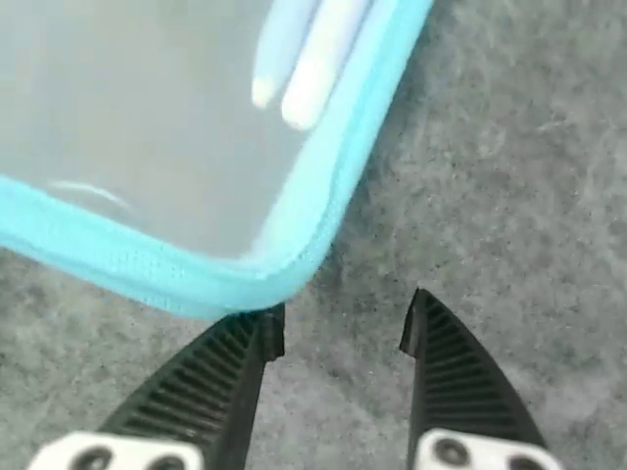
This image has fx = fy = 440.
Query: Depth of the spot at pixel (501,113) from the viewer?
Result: 15.3 cm
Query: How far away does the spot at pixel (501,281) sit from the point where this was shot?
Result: 15.8 cm
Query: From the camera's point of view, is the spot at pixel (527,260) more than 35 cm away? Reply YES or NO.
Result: NO
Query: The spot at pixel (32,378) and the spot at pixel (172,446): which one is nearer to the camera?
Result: The spot at pixel (172,446)
